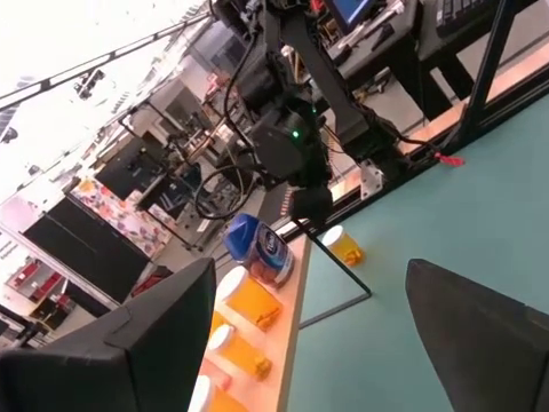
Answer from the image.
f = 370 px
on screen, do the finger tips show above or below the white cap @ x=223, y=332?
Above.

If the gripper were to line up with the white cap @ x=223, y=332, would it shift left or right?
Left.

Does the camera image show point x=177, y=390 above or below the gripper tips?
Below.

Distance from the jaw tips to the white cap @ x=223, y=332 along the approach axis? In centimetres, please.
19.5 centimetres.

